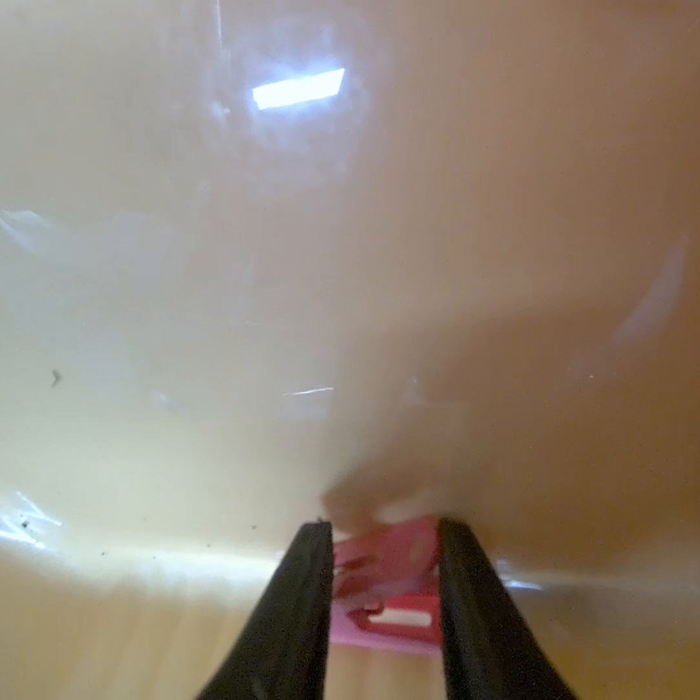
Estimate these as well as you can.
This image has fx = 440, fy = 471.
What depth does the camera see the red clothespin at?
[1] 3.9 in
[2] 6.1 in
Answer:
1
